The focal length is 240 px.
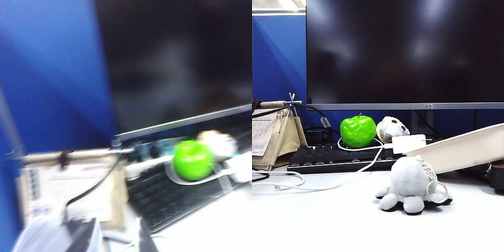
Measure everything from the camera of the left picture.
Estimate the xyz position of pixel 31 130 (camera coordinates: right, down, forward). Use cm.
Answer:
(-23.7, 1.0, 61.6)

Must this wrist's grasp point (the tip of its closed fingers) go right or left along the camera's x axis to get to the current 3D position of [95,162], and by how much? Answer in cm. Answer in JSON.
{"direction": "left", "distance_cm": 5.4}

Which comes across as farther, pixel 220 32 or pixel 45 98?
pixel 45 98

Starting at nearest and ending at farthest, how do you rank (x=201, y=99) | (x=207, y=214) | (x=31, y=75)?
1. (x=207, y=214)
2. (x=201, y=99)
3. (x=31, y=75)

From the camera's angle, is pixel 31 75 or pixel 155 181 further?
pixel 31 75

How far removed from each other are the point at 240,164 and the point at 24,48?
520 mm

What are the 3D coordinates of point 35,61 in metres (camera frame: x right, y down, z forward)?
(-0.202, -0.145, 0.548)

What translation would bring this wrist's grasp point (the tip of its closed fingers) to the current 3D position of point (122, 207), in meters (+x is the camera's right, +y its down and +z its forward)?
(-0.003, 0.117, 0.361)

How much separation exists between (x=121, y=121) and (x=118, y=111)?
0.02 metres

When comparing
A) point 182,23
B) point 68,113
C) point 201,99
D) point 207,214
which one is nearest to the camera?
point 182,23

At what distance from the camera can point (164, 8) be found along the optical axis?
0.41m

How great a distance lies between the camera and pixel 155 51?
0.44m

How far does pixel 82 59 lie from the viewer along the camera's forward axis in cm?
57.0

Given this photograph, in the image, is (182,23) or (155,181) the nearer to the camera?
(182,23)

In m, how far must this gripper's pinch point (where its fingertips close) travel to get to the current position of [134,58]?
0.38

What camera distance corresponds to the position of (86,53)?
56.6 centimetres

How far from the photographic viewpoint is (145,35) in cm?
42.7

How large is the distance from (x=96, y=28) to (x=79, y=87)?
0.697 ft

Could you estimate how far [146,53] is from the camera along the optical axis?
1.450 ft

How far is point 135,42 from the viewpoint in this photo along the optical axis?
428mm

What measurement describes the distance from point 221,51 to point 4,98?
48.7 centimetres

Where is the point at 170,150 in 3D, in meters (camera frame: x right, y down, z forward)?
(0.117, 0.065, 0.624)

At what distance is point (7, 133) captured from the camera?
56.5 cm

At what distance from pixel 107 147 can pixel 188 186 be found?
0.922 feet

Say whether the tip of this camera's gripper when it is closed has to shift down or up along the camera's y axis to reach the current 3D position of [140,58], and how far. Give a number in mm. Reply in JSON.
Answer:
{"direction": "up", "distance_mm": 164}

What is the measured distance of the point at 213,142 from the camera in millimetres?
511

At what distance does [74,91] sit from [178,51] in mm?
276
